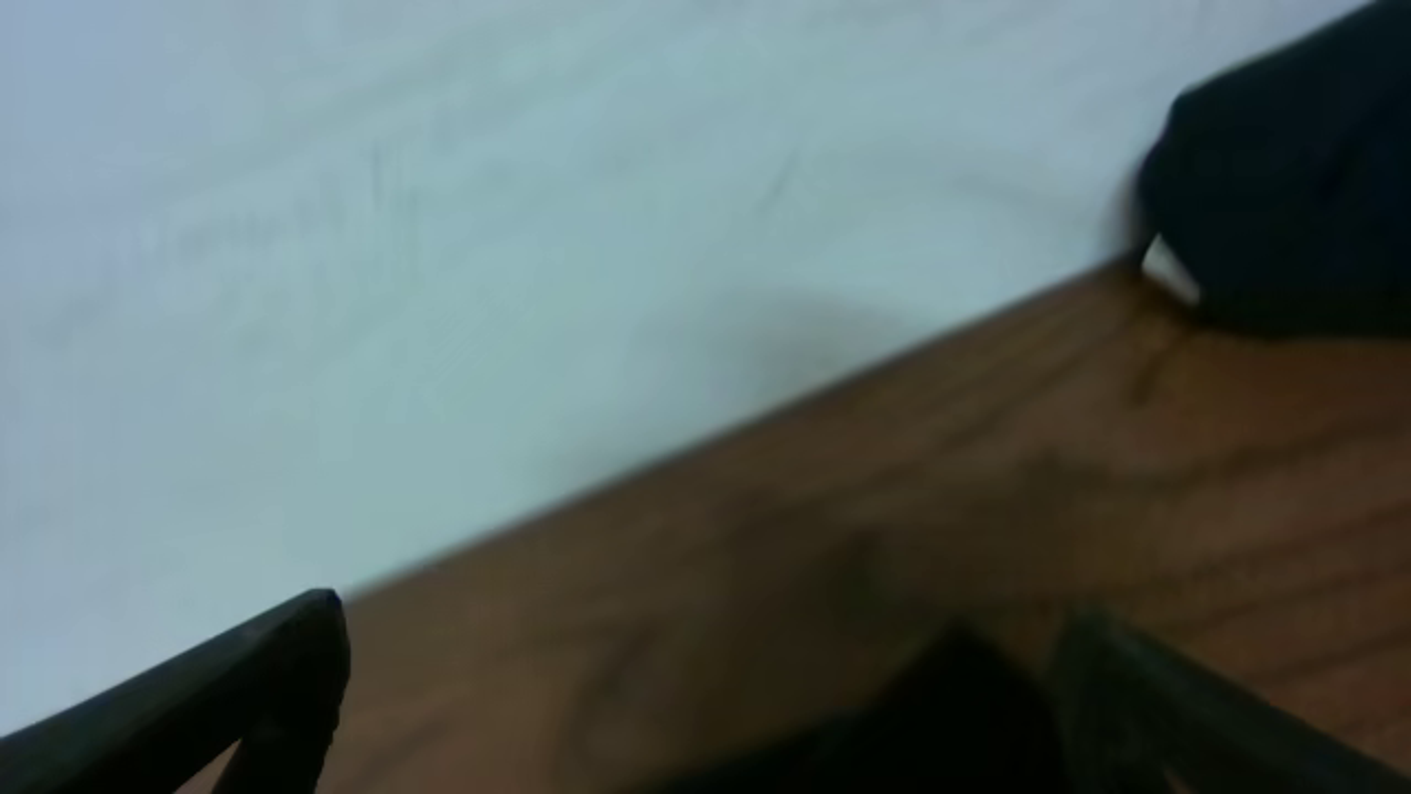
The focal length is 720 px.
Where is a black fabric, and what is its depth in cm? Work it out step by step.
Location: (1275, 168)
Endpoints: (1274, 54), (1274, 334)
Apparent size = 334 - 54 = 280 px
True size ≈ 8.7 cm
Depth = focal length · true size / apparent size = 720 · 8.7 / 280 = 22.4 cm
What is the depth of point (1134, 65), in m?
0.223
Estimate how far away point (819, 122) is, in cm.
20.6
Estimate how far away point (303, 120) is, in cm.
16.7
